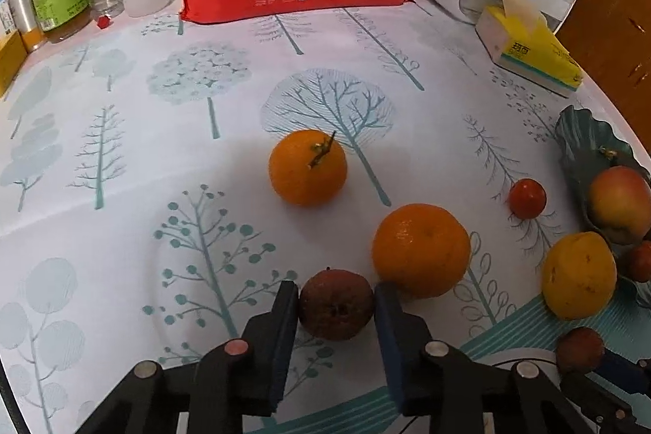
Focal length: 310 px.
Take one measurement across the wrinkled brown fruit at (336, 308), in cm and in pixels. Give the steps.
True size ≈ 2.9 cm
Opposite edges: (332, 341), (341, 269)
Size in the image = sqrt((341 - 332)^2 + (341 - 269)^2) = 73 px
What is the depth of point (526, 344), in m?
0.142
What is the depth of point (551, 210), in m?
0.196
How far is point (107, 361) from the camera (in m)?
0.105
